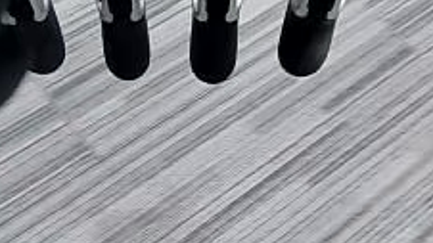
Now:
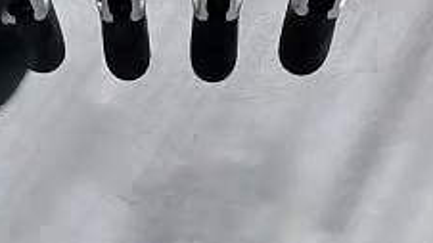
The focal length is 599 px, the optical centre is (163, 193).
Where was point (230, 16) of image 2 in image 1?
on the gripper
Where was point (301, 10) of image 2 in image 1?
on the gripper
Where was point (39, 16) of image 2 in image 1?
on the gripper
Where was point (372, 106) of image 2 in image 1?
out of view
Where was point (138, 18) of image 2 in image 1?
on the gripper
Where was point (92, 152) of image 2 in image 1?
out of view
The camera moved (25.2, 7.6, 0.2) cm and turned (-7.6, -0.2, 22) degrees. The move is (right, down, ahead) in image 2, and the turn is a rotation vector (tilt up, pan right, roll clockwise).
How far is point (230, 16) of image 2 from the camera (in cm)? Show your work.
Same point in image 1: it moves with the camera, so can't triangulate
Depth ≈ 19.2 cm
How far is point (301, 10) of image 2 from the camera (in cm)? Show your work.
Same point in image 1: it moves with the camera, so can't triangulate
Depth ≈ 17.7 cm
